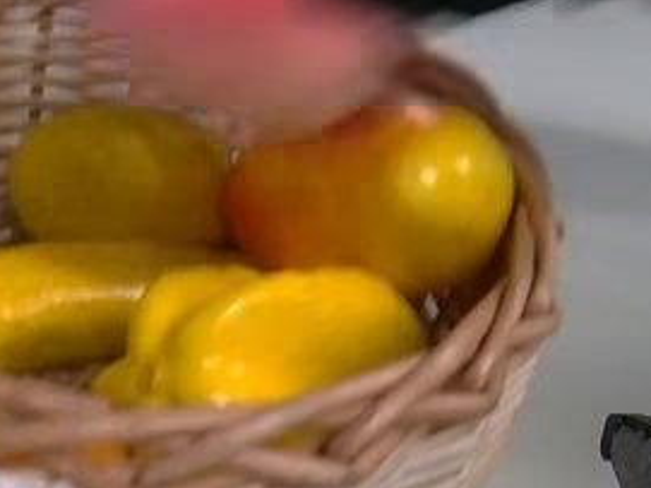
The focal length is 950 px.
the spot at (42, 448) observed depth = 14 centimetres
lens-to-mango at (397, 198) distance = 21 centimetres
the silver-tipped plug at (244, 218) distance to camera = not in view
the spot at (54, 135) observed depth = 28 centimetres
